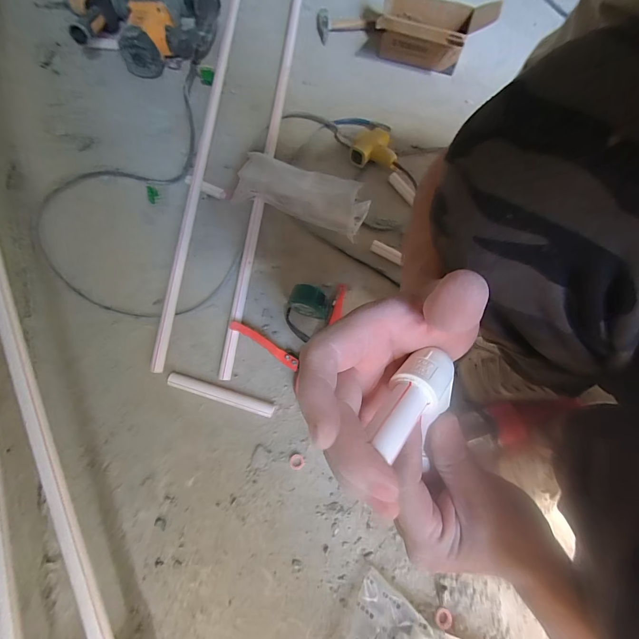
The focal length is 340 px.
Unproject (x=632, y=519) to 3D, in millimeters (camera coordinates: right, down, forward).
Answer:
(158, 101, 171)

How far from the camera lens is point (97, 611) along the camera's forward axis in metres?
0.359

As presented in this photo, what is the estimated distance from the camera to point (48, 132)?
0.702 metres

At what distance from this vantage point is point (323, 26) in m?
0.823

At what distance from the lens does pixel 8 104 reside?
2.171 ft

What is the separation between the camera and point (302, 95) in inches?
30.02

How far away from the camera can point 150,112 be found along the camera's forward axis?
757 millimetres

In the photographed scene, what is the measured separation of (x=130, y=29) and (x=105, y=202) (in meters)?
0.385

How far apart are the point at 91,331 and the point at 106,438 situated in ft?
0.593

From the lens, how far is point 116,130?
2.421ft

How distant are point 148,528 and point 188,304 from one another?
336 millimetres

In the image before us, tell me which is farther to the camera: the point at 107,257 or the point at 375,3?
the point at 375,3

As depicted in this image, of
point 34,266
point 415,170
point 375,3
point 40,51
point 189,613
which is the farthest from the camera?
point 375,3

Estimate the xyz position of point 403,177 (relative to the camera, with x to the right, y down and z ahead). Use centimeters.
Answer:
(16.6, -28.0, 66.7)

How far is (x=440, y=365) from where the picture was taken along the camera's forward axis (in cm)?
20.0

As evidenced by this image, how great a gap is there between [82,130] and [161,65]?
23.0 cm

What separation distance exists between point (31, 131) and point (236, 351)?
0.628m

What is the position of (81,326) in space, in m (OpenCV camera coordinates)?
(-0.397, 0.012, 0.564)

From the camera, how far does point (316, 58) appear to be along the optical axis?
0.815 m

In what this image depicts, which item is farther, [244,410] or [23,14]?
[23,14]

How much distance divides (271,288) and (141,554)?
43.3 centimetres

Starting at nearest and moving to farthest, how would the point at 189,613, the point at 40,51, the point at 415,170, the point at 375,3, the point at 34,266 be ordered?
the point at 189,613 → the point at 34,266 → the point at 415,170 → the point at 40,51 → the point at 375,3

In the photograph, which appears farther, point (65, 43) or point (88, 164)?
point (65, 43)
